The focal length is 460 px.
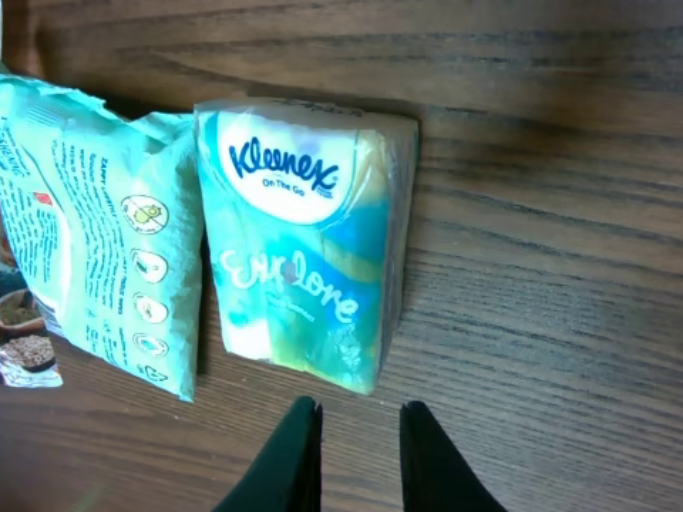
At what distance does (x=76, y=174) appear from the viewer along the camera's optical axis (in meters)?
0.13

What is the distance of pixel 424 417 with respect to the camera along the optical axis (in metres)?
0.08

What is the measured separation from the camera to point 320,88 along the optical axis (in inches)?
4.94

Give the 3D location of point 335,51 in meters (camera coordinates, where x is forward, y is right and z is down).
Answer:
(0.120, -0.001, -0.053)

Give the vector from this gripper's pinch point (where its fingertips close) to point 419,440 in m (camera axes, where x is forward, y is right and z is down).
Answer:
(-0.022, 0.005, -0.005)

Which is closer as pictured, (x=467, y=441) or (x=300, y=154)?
(x=300, y=154)

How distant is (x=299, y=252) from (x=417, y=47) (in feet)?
0.19

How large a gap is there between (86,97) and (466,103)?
100mm

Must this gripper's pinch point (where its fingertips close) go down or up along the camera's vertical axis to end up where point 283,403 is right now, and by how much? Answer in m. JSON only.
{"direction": "down", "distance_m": 0.026}

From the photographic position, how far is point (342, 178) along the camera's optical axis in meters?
0.10

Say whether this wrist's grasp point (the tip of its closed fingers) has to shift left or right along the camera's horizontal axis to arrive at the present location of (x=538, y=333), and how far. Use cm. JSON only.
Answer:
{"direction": "right", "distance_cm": 5.2}

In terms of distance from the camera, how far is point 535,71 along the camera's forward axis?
10.3cm

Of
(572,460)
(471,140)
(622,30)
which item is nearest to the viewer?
(622,30)

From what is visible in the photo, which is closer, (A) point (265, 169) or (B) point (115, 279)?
(A) point (265, 169)

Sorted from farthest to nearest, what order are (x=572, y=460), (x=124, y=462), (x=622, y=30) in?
(x=124, y=462) > (x=572, y=460) > (x=622, y=30)

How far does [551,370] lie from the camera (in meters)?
0.14

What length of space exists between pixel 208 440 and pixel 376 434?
9.1 cm

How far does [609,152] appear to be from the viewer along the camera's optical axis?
4.11 inches

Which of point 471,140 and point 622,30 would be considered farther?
point 471,140

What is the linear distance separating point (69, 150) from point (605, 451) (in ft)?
0.60

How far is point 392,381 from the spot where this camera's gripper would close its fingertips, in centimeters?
7.1

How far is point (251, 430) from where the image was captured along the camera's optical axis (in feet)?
0.68

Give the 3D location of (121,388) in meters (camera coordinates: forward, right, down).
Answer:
(0.233, -0.107, 0.065)

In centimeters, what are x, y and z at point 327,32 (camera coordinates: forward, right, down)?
(11.8, -0.3, -5.7)

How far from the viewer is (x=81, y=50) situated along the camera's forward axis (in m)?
0.15

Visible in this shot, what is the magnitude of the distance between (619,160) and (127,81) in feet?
0.47

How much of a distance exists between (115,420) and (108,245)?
13.9cm
